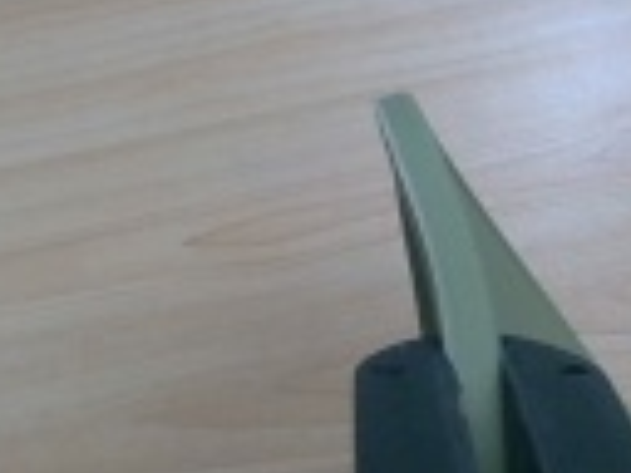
Could you estimate how far point (x=81, y=460) is from the camera?
a) 24 centimetres
b) 6 centimetres
c) 16 centimetres
d) 10 centimetres
Answer: a)
Could you estimate how far point (x=446, y=2) is from the camera?
a) 99 centimetres
b) 61 centimetres
c) 38 centimetres
d) 159 centimetres
Answer: c)
Could you estimate how far point (x=17, y=174) is from the camera?
a) 61 centimetres
b) 32 centimetres
Answer: b)
Could you estimate how far point (x=239, y=367) is from the camera?
a) 26 centimetres
b) 107 centimetres
c) 53 centimetres
Answer: a)
Could you estimate how far point (x=258, y=115) is from the camera?
a) 18 centimetres
b) 63 centimetres
c) 34 centimetres
d) 9 centimetres
Answer: c)
